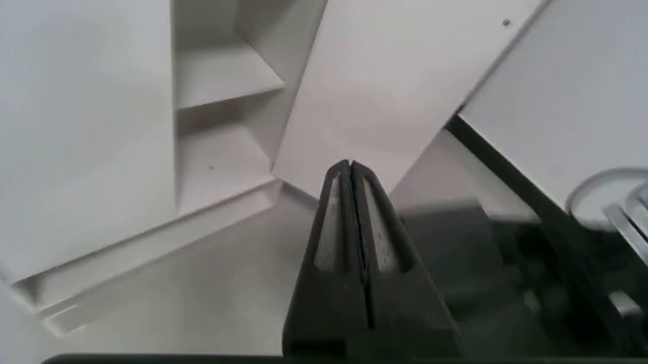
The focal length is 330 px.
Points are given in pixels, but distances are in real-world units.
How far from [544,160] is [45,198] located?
1.35 metres

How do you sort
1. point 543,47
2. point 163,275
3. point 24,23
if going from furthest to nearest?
point 543,47, point 163,275, point 24,23

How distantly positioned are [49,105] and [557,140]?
132.6cm

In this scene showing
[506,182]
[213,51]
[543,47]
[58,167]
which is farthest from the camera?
[506,182]

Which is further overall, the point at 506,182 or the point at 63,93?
the point at 506,182

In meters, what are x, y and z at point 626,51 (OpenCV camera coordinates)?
(0.849, -0.378, 0.939)

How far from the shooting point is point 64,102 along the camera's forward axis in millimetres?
234

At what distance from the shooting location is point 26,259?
0.29 m

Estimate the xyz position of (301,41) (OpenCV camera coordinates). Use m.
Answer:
(-0.026, -0.159, 0.370)

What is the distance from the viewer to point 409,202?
1.04m

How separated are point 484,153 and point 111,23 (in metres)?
1.32

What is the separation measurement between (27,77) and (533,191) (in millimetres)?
1384

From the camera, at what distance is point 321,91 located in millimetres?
399

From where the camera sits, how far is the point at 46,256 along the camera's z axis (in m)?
0.30

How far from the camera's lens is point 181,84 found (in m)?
0.36

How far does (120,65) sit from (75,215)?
0.494 feet

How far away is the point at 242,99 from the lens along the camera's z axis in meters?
0.51

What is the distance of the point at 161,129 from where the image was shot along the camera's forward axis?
11.97 inches

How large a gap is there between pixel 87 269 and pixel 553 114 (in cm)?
130.6

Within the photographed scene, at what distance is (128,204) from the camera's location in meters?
0.34

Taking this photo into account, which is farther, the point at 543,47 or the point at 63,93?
the point at 543,47

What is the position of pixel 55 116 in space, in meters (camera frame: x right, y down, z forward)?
(-0.192, -0.049, 0.235)

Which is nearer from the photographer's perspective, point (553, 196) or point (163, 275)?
point (163, 275)
